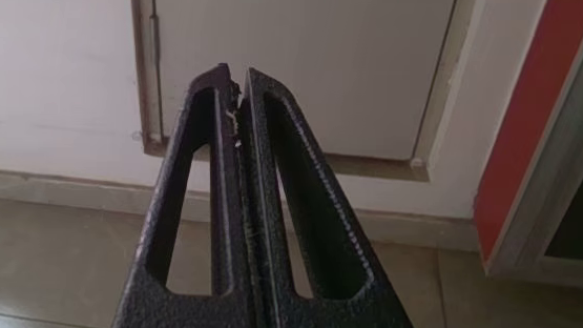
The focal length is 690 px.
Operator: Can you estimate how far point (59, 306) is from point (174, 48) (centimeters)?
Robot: 56.2 cm
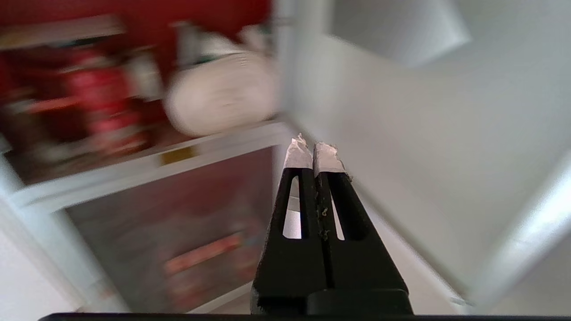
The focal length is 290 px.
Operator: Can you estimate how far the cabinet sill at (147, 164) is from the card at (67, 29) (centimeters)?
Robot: 30.2 cm
